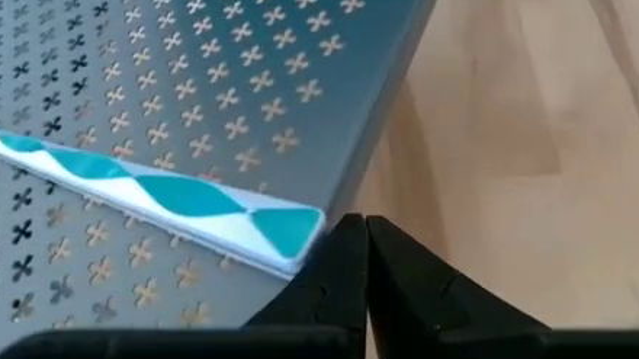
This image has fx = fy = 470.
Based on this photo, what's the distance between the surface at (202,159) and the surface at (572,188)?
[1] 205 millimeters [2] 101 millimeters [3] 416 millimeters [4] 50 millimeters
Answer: 1
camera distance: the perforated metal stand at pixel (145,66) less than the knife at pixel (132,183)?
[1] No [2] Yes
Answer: 1
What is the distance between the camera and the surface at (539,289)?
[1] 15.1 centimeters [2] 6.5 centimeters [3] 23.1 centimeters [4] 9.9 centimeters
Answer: 3
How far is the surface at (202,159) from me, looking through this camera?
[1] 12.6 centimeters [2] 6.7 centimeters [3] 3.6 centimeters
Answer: 1
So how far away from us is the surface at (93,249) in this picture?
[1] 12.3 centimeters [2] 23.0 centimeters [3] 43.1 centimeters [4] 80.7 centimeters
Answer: 1
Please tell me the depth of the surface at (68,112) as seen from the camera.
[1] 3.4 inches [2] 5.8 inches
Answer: 2
